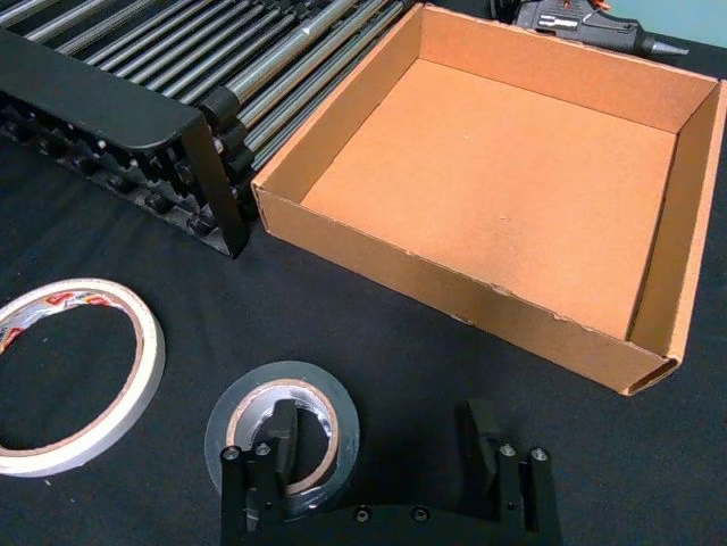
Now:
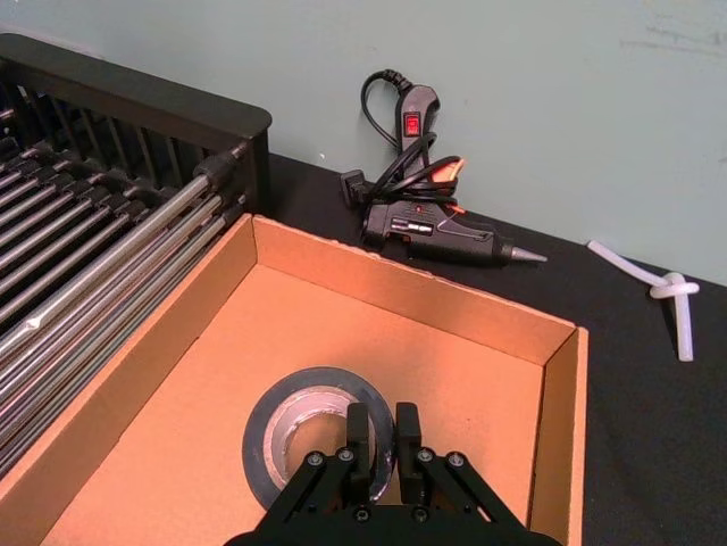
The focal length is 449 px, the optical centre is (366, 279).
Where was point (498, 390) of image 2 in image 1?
[632, 148]
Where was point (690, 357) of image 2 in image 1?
out of view
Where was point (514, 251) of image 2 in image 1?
[654, 45]
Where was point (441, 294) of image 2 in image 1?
[588, 64]
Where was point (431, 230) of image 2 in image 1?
[576, 24]
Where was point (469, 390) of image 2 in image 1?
[607, 147]
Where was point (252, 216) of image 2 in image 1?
[423, 5]
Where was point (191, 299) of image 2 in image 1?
[380, 63]
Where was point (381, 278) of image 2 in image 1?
[533, 55]
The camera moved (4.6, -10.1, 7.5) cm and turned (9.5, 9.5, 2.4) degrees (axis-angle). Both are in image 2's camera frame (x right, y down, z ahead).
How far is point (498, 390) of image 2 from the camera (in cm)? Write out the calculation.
Same point in image 1: (632, 148)
Lens distortion: small
With the camera's turn undone = (632, 148) rotated by (-9.5, -9.5, -2.4) degrees = (529, 224)
Shift in y = 224 - 390 = -166 px
Pixels from centre = 224 - 279 = -55 px
Depth = (focal length * move down - pixels from centre * move ahead) / shift = (449 * (-10.1) - (-55) * 7.5) / (-166) = (-4534.9 - (-412.5)) / (-166) = -4122.4 / (-166) = 24.8 cm
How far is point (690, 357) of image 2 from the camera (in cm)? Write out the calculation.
Same point in image 1: out of view, so can't triangulate
Estimated depth ~ 26.8 cm
